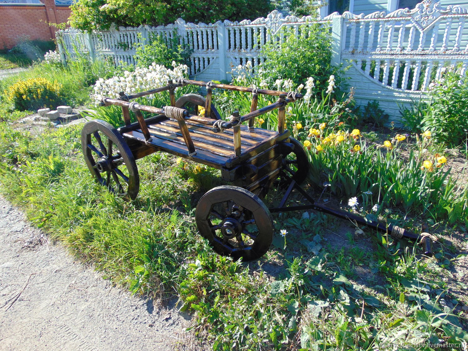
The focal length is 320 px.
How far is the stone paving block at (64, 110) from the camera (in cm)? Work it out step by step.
Endpoints: (56, 109), (72, 110)
Actual size: about 32.2 cm
Apparent size = sqrt((72 - 56)^2 + (110 - 109)^2) = 16 px
Distance = focal length * actual size / apparent size = 320 * 32.2 / 16 = 644.0 cm
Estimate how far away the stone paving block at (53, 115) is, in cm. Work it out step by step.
Endpoints: (46, 114), (59, 114)
Actual size: about 26.4 cm
Apparent size = 59 - 46 = 13 px
Distance = focal length * actual size / apparent size = 320 * 26.4 / 13 = 649.8 cm
